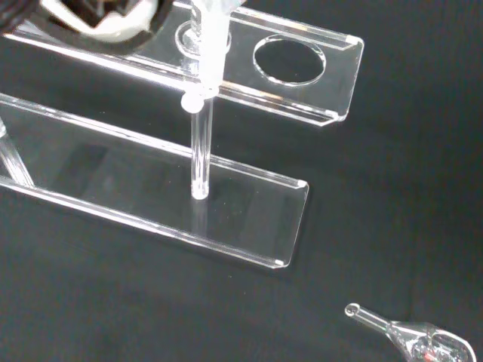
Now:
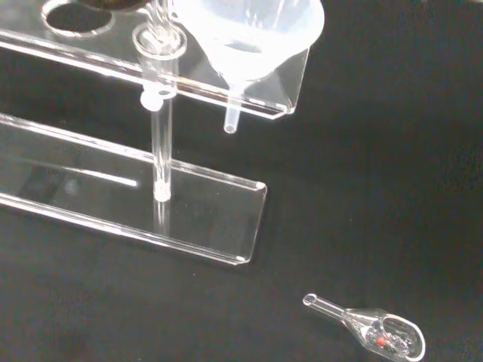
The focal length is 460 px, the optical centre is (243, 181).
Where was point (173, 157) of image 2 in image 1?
[212, 152]
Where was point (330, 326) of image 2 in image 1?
[373, 338]
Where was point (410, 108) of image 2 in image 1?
[466, 100]
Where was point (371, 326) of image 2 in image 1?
[418, 340]
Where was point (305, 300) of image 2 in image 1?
[347, 310]
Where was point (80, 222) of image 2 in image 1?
[117, 218]
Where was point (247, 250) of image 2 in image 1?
[286, 254]
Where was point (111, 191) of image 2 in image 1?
[148, 187]
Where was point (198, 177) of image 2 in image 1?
[237, 173]
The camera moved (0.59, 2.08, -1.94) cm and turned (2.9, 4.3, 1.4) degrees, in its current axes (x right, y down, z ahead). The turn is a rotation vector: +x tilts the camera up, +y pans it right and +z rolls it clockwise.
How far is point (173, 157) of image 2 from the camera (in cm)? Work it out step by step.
Match in image 1: (212, 152)
Lens distortion: small
Corrected for the turn = (212, 152) rotated by (-2.9, -4.3, -1.4) degrees = (177, 176)
Parallax in y = 176 - 157 = 19 px
Pixels from centre = 176 - 181 = -5 px
Depth = (focal length * move down - pixels from centre * move ahead) / parallax = (460 * 2.08 - (-5) * (-1.94)) / 19 = (956.8 - 9.7) / 19 = 947.1 / 19 = 49.8 cm
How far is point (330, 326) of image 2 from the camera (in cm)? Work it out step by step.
Match in image 1: (373, 338)
Lens distortion: small
Corrected for the turn = (373, 338) rotated by (-2.9, -4.3, -1.4) degrees = (343, 358)
Parallax in y = 358 - 326 = 32 px
Pixels from centre = 358 - 181 = 177 px
Depth = (focal length * move down - pixels from centre * move ahead) / parallax = (460 * 2.08 - 177 * (-1.94)) / 32 = (956.8 - (-343.38)) / 32 = 1300.18 / 32 = 40.6 cm
